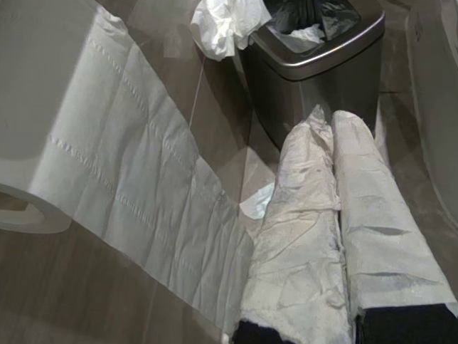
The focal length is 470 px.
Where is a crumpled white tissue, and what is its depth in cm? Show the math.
Location: (227, 21)
Edges: (192, 36), (265, 6)
Apparent size = √((265 - 192)² + (36 - 6)²) = 79 px
True size ≈ 10.5 cm
Distance from the camera = focal length × true size / apparent size = 470 × 10.5 / 79 = 62.5 cm
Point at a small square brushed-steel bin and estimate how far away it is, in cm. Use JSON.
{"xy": [311, 63], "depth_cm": 59.3}
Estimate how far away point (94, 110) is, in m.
0.214
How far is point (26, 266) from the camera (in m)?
0.303
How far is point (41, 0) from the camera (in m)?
0.215
